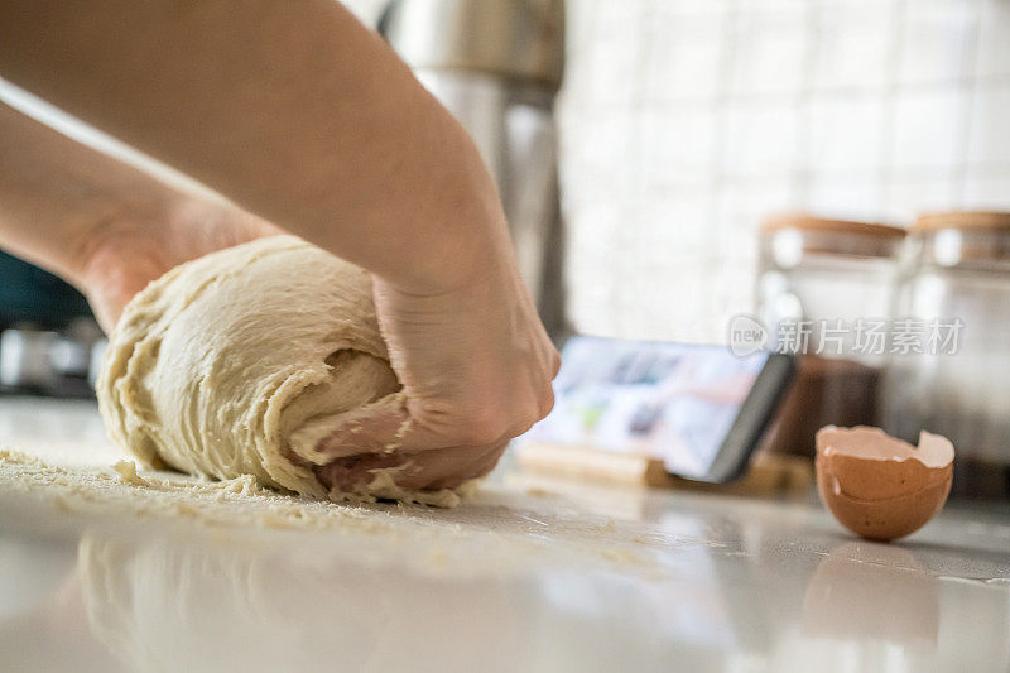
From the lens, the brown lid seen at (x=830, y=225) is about 33.5 inches away.
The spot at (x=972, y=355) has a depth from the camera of 31.7 inches.
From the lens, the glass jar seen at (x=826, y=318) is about 35.1 inches away.
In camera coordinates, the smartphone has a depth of 31.5 inches.
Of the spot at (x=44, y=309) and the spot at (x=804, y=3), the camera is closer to the spot at (x=804, y=3).
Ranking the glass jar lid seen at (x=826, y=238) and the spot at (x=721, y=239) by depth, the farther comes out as the spot at (x=721, y=239).
